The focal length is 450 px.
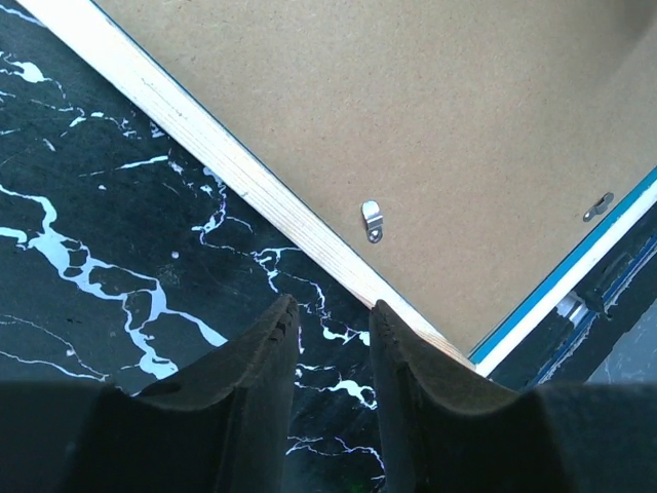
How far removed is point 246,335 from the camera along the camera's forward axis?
10.7 centimetres

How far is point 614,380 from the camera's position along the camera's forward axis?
0.38 metres

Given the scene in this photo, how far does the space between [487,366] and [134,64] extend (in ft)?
0.80

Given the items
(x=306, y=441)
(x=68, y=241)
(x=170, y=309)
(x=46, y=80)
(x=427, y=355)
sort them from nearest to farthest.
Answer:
(x=427, y=355)
(x=46, y=80)
(x=68, y=241)
(x=170, y=309)
(x=306, y=441)

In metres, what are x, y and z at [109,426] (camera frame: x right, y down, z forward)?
(-0.017, 0.014, 0.035)

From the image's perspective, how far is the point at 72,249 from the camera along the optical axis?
6.87 inches

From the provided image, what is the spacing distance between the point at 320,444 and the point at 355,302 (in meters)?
0.10

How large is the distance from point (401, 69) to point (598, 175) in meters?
0.15

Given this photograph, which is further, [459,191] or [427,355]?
[459,191]

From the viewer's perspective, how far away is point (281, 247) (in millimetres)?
208

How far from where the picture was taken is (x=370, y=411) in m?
0.28

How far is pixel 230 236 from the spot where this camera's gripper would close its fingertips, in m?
0.07

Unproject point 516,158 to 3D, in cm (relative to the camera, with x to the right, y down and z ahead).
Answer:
(9.6, -4.5, 22.3)

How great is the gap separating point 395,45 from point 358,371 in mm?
174

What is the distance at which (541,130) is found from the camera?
0.726 feet

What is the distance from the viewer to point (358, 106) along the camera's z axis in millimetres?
182

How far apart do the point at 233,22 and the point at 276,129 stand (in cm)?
4.0

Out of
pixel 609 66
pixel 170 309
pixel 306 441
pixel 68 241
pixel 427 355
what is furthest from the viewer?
pixel 306 441

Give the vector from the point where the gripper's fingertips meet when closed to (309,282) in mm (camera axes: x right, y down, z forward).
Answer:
(-11, -1, 72)

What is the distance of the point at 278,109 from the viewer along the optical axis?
17.2cm

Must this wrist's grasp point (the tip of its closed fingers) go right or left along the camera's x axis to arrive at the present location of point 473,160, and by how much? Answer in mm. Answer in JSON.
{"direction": "right", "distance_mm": 69}

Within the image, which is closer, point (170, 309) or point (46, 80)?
point (46, 80)

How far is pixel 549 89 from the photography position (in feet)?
0.70

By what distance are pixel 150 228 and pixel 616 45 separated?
0.781ft

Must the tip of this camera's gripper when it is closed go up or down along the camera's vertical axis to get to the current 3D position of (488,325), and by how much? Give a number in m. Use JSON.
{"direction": "down", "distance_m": 0.029}

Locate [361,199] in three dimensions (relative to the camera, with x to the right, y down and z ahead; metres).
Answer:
(0.015, -0.021, 0.201)
